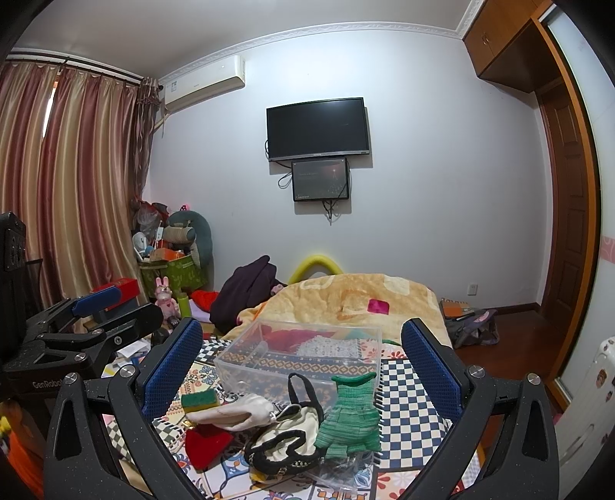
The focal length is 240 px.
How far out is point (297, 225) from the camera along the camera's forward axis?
1781mm

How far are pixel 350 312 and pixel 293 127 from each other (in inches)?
53.35

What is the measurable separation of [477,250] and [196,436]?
1.989m

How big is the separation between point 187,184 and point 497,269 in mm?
2797

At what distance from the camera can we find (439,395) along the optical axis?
6.9 centimetres

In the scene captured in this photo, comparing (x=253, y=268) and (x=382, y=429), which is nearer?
(x=382, y=429)

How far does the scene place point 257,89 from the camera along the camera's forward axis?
1.604 meters

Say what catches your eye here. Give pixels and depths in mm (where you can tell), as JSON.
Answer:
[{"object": "green-and-yellow sponge", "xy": [200, 400], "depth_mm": 302}, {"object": "red cloth", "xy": [205, 446], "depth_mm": 222}, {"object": "white cloth pouch", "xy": [234, 414], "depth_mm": 239}, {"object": "yellow blanket", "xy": [357, 298], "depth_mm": 914}, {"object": "clear plastic box", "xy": [298, 355]}]

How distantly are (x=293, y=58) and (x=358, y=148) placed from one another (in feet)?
3.310

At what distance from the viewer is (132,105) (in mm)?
1526

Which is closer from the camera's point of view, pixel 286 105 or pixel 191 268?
pixel 286 105

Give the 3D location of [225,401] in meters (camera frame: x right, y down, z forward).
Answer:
(-0.130, 0.250, 0.338)

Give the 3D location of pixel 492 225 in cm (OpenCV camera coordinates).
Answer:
(150.5, -23.6, 140.4)

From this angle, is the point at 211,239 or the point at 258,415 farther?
the point at 211,239

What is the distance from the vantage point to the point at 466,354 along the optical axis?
1159 mm

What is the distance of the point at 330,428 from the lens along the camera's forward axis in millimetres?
216

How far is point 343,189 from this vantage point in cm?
157.0

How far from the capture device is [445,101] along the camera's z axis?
4.226 feet
